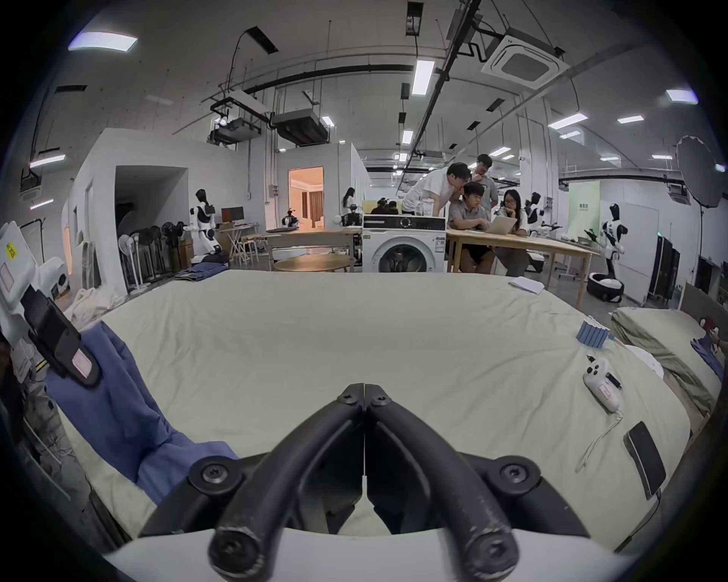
Would point <304, 237> be farther from the viewpoint than point <493, 324>?
Answer:
Yes.
Would point <515, 146> be farther from the viewpoint than point <202, 368>?
Answer:
Yes.
Would point <373, 146> be farther from the viewpoint than point <242, 212>?
Answer:
Yes.
What's the camera's distance to point <306, 201>?
Answer:
Around 6.37 m.
Report the point-to-point distance between point <515, 146> and point <493, 324>.
Answer:
Around 7.71 m.
Estimate the distance that separates point <306, 201> and point <242, 212>.
Answer:
Around 2.11 m.
From point <304, 237>, how far is point <202, 368>?
Answer:
Around 1.36 m.
